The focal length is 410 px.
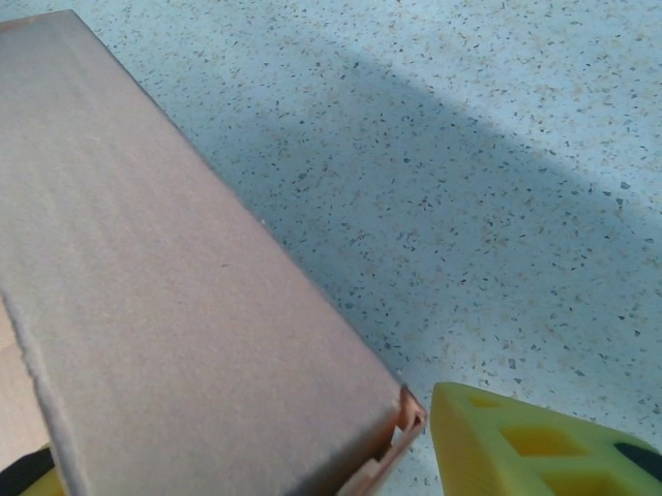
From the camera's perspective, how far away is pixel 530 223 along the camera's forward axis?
0.676 ft

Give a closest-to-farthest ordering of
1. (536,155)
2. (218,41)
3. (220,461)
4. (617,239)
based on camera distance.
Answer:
(220,461) → (617,239) → (536,155) → (218,41)

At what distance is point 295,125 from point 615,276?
197 mm

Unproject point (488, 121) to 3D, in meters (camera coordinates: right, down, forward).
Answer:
(0.089, -0.074, 0.229)

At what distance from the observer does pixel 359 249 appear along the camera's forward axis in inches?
8.86

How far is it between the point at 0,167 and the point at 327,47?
0.231 meters

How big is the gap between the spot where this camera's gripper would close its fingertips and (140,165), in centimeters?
7.3

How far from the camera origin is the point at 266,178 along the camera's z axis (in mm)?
255

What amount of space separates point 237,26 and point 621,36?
251mm

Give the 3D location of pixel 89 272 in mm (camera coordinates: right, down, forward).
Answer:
(-48, 4, 79)

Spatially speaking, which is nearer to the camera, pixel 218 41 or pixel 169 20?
pixel 218 41

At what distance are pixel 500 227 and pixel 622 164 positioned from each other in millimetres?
68

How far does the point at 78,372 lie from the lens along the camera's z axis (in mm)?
67

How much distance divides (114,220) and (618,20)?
28.1cm

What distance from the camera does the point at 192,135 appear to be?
0.281 meters

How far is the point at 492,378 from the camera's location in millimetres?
189

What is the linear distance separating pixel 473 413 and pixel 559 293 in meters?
0.145

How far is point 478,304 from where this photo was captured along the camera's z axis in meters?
0.201

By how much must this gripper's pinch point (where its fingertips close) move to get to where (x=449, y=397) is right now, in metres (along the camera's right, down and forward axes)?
(0.022, -0.005, -0.012)

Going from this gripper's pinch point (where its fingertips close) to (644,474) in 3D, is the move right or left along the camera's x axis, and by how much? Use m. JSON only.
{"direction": "right", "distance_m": 0.042}

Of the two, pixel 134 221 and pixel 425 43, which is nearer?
pixel 134 221

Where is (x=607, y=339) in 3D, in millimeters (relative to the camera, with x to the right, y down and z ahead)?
(125, 40, 182)

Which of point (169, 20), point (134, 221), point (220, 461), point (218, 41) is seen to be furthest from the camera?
point (169, 20)

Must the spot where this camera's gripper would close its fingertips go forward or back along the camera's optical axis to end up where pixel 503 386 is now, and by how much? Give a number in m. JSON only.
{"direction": "forward", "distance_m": 0.094}

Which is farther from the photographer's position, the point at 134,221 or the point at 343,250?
the point at 343,250

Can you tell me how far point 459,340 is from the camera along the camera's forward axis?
0.649ft

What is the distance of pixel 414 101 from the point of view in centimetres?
24.4
